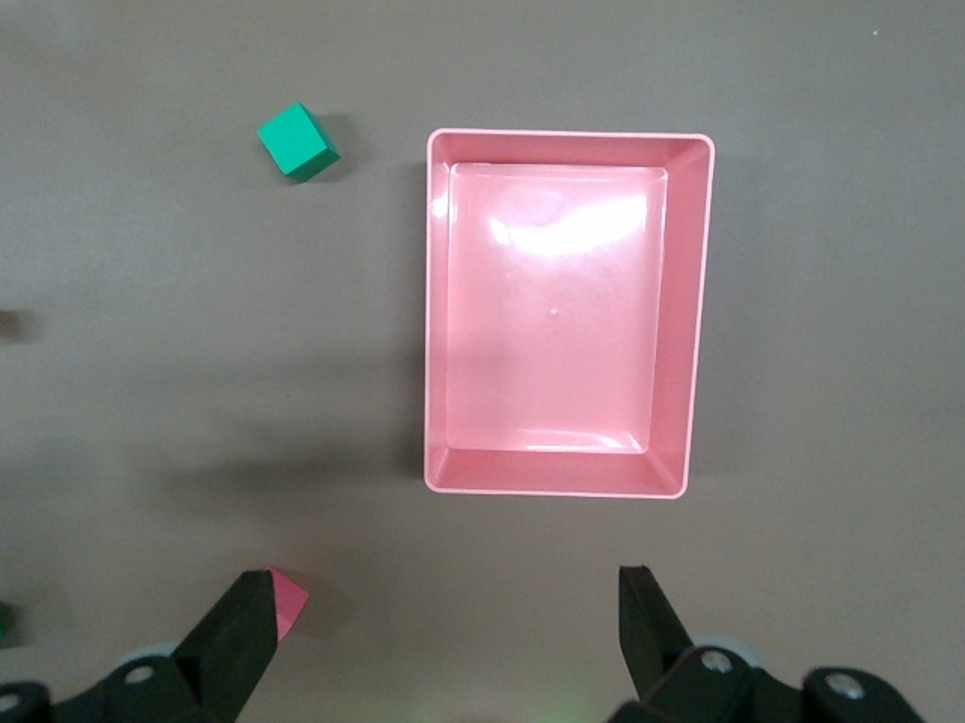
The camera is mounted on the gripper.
Which vertical edge of the picture, left or right, is furthest from the green cube at 293,136? Format: JSON
=> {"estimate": "right"}
Moving the green cube at 293,136 away from the photo's centre by pushing: which side is the pusher on, right or left? Format: JSON
=> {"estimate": "right"}
